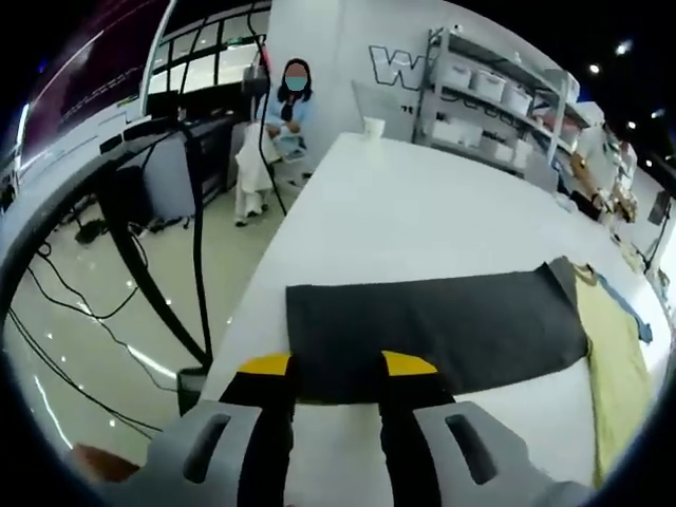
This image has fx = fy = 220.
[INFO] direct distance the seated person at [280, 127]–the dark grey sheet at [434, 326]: 167.1 cm.
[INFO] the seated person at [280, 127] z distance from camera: 140.5 cm.
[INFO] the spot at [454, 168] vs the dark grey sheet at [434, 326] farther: The spot at [454, 168].
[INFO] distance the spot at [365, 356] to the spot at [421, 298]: 6.8 cm.
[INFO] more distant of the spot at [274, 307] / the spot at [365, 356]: The spot at [274, 307].
